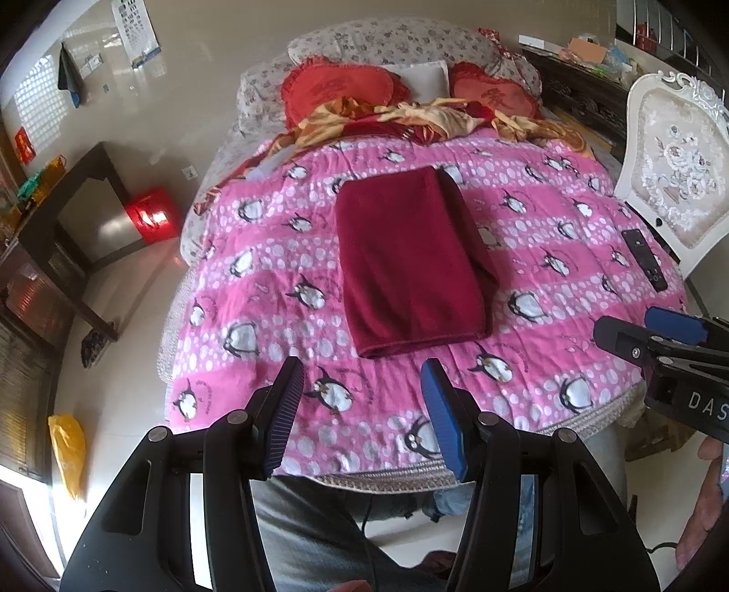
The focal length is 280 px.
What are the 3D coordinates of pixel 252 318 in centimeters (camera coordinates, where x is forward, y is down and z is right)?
(34.0, 2.5, -13.9)

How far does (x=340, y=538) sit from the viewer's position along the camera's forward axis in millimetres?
218

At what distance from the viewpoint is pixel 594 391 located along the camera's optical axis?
241 mm

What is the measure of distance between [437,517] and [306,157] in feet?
2.86

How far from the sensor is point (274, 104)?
0.82m

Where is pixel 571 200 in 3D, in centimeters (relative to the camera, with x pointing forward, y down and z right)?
(43.8, -20.4, 43.9)

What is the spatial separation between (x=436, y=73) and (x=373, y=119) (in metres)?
0.49

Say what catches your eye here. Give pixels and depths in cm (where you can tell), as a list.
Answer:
- dark desk (47, 222)
- dark red garment (410, 264): 33.8 cm
- red box (151, 219): 122.4 cm
- pink penguin quilt (255, 292): 36.3 cm

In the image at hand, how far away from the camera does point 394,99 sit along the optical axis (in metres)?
0.72

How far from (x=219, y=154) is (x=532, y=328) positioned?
1.04 m

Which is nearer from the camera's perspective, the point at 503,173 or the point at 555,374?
the point at 555,374

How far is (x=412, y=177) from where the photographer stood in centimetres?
37.0

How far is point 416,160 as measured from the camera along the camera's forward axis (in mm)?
472

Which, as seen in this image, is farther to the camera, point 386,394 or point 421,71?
point 421,71

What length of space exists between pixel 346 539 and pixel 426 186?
456 millimetres

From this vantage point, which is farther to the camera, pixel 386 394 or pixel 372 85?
pixel 372 85

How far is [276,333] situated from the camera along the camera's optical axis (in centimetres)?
33.3

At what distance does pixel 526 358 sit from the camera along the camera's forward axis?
0.957 feet
